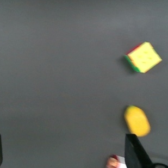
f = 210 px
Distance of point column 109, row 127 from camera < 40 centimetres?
no
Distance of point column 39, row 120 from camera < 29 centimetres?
no
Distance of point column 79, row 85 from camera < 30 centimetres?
no
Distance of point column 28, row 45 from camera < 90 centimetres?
yes
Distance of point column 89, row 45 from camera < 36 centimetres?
no
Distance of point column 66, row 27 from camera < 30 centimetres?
no
